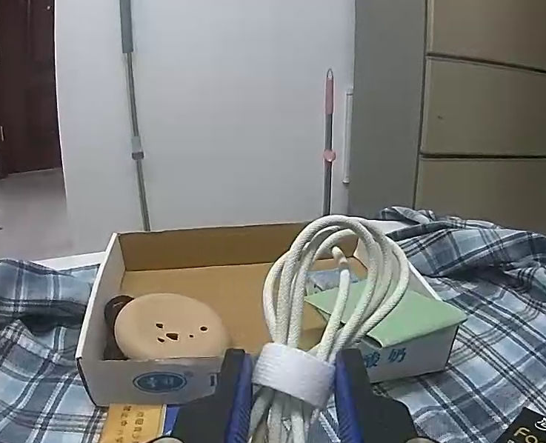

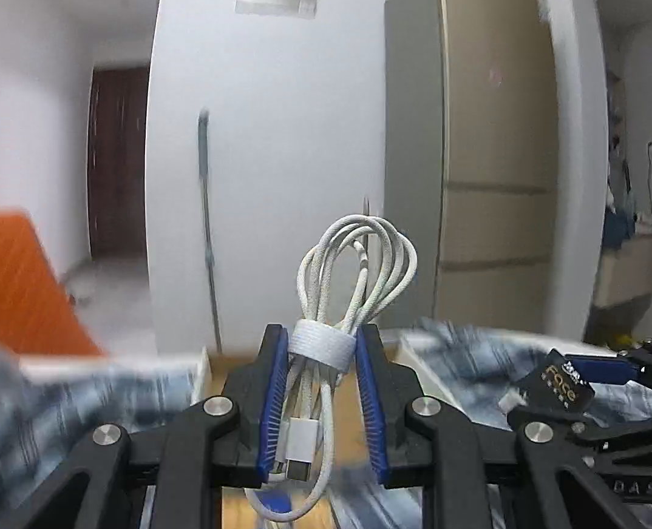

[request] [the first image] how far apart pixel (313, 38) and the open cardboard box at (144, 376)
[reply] around 134.6 centimeters
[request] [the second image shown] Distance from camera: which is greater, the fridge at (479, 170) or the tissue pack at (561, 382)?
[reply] the fridge
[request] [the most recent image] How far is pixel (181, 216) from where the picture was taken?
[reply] around 133.0 centimeters
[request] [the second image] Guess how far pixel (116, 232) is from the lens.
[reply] around 356.3 centimeters
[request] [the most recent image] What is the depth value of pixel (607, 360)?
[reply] around 18.5 centimeters
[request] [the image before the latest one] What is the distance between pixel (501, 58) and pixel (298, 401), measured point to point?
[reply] around 116.8 centimeters
